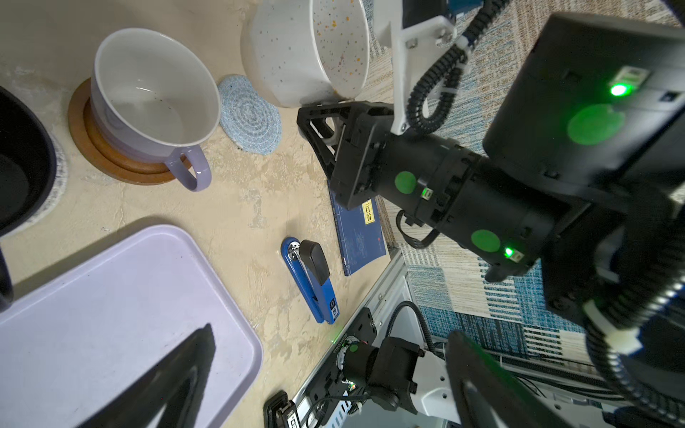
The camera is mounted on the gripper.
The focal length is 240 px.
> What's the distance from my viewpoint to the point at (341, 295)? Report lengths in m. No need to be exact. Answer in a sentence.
From where the picture was taken, the point at (341, 295) is about 0.46 m away.
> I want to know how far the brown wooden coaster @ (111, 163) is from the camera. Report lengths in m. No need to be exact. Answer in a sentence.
The distance from the camera to the brown wooden coaster @ (111, 163) is 0.23 m.
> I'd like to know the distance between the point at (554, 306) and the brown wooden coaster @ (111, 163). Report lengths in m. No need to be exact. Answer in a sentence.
Measured point to point, the point at (554, 306) and the brown wooden coaster @ (111, 163) are 0.36 m apart.
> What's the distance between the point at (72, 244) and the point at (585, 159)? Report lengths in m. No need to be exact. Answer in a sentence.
As the crow flies, the point at (72, 244) to the point at (585, 159) is 0.35 m.
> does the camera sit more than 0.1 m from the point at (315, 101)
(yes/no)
yes
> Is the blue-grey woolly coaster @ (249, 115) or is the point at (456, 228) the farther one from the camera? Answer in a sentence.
From the camera's viewpoint, the farther of the blue-grey woolly coaster @ (249, 115) and the point at (456, 228) is the blue-grey woolly coaster @ (249, 115).
